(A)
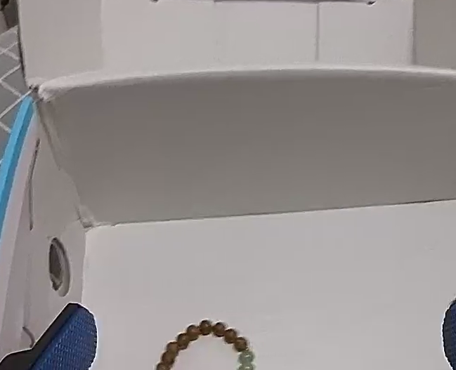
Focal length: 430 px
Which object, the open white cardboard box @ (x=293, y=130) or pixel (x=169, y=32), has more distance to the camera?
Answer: Pixel (x=169, y=32).
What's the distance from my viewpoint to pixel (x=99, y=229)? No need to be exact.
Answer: Approximately 29 cm.
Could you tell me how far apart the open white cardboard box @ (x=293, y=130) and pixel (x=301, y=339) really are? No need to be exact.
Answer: Approximately 12 cm.
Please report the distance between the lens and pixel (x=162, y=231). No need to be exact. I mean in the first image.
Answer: Approximately 29 cm.
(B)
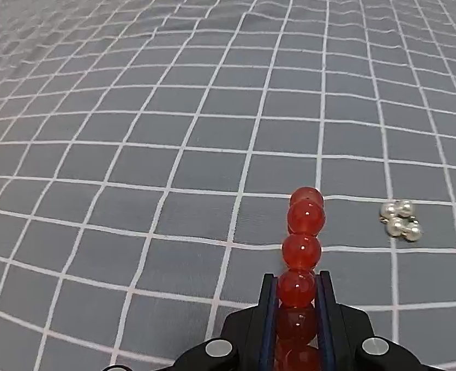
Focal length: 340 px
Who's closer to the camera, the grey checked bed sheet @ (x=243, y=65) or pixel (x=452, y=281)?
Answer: Pixel (x=452, y=281).
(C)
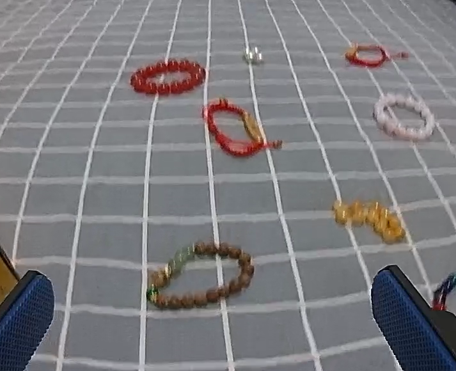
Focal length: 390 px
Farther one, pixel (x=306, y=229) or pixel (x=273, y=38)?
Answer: Pixel (x=273, y=38).
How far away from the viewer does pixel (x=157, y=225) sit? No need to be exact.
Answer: Approximately 27 cm.
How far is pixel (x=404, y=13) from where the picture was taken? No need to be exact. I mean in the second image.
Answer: Approximately 38 cm.
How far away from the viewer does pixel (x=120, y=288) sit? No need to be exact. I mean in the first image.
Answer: Approximately 27 cm.
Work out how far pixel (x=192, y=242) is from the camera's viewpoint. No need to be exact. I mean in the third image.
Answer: Approximately 27 cm.
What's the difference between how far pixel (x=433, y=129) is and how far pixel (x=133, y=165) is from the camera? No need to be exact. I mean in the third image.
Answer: Approximately 6 cm.
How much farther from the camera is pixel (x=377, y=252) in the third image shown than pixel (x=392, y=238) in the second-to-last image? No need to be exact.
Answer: 8 cm.
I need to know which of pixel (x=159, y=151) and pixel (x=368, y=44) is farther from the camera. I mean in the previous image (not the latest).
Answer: Pixel (x=368, y=44).
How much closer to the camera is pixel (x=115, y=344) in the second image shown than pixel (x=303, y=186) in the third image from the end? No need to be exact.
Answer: 12 cm.
